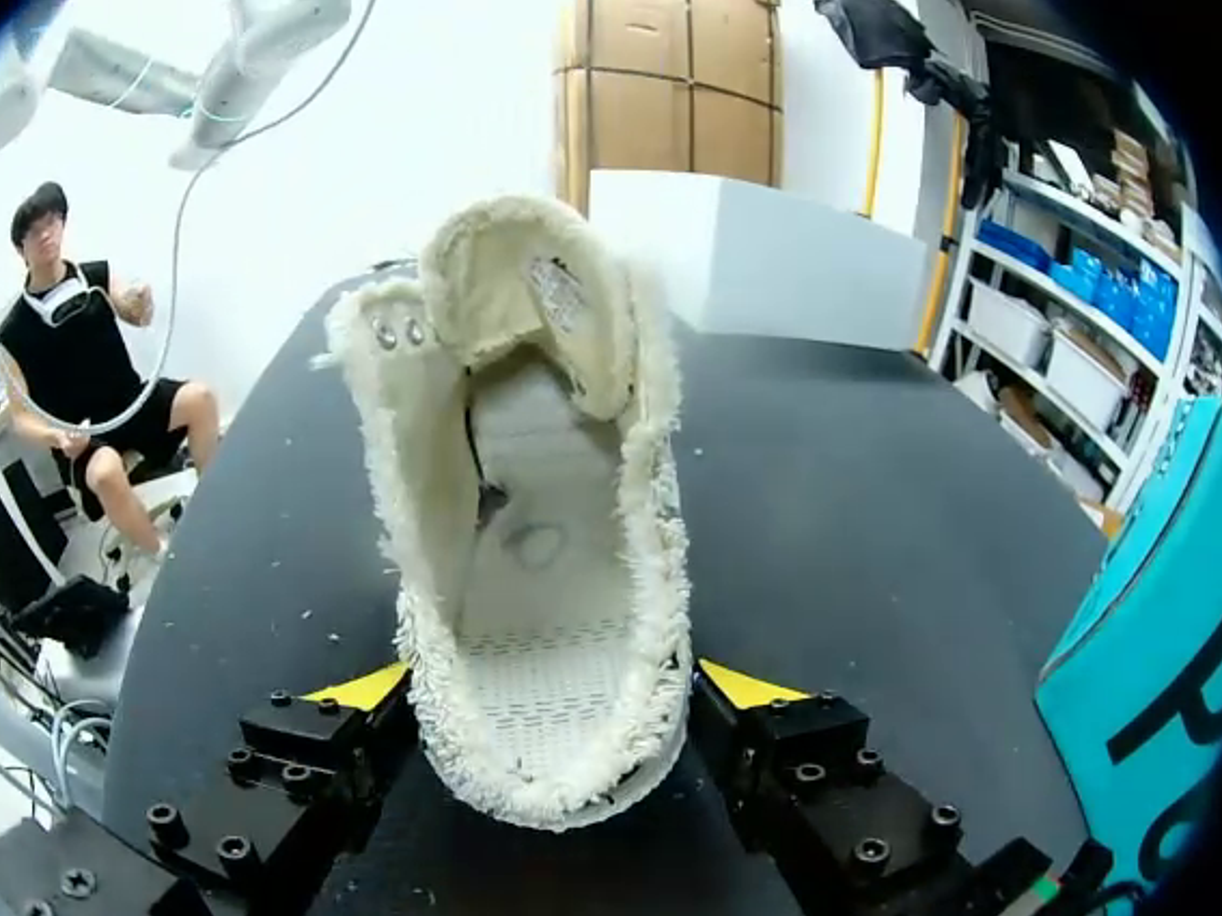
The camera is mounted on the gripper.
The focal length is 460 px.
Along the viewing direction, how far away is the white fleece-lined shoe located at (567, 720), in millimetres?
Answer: 105
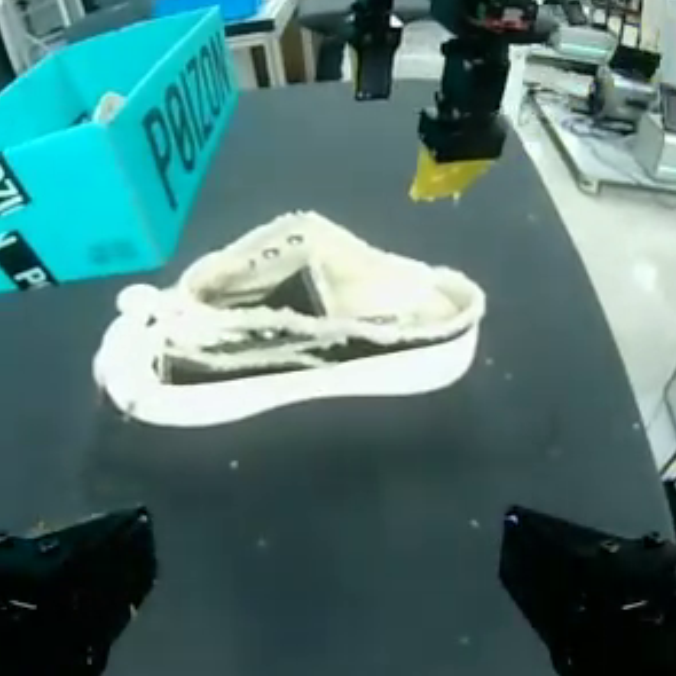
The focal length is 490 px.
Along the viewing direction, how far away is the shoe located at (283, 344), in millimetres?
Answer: 269
